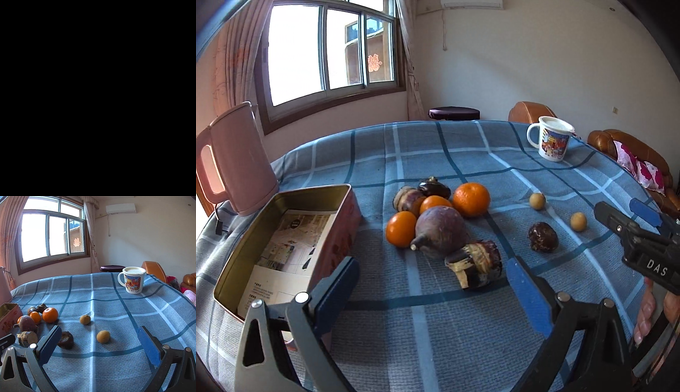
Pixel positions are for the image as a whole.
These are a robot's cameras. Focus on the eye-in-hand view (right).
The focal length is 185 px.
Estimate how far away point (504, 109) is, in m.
2.084
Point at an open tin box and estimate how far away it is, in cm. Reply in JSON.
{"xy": [286, 196], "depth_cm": 22.2}
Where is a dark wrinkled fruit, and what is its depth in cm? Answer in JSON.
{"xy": [542, 237], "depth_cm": 17.0}
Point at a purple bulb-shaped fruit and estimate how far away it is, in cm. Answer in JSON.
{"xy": [441, 232], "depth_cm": 15.9}
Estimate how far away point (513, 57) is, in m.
1.591
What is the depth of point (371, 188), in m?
0.297
